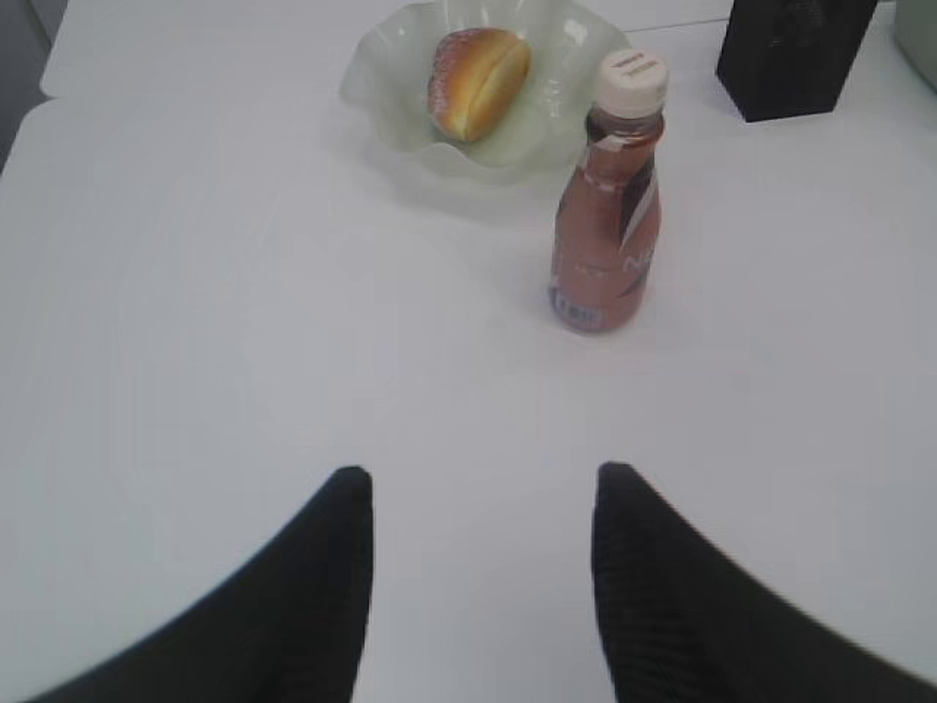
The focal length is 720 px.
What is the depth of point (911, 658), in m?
0.315
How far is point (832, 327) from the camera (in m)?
0.425
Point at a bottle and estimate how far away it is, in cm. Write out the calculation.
Pixel: (609, 204)
Opposite edges: (570, 181), (659, 202)
Apparent size = sqrt((659 - 570)^2 + (202 - 181)^2) = 91 px
Real size: about 4.6 cm
Depth = focal length * real size / apparent size = 720 * 4.6 / 91 = 36.4 cm
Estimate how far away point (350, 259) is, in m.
0.472
